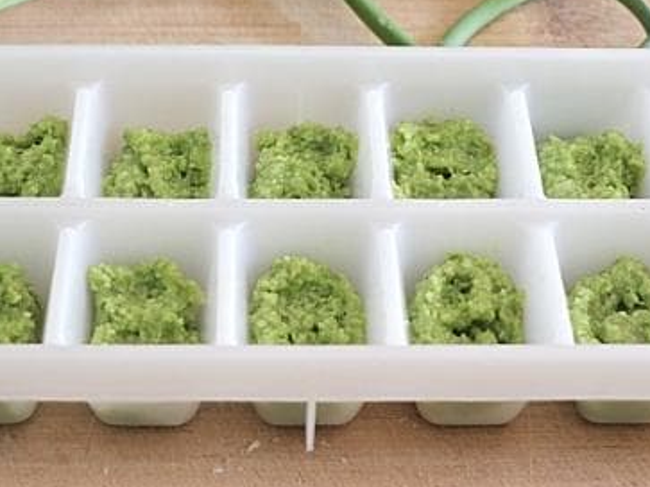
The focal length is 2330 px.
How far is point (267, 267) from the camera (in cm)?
56.0
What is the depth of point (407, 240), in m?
0.557
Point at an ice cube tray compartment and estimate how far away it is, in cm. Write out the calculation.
Position in the image: (478, 110)
Edges: (394, 83), (534, 154)
Span in pixels = sqrt((534 - 394)^2 + (154 - 83)^2) = 157 px
Physical span: about 4.0 cm
Distance from the camera = focal length * physical span / span in pixels = 2330 * 4.0 / 157 = 59.4 cm
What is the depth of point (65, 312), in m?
0.536
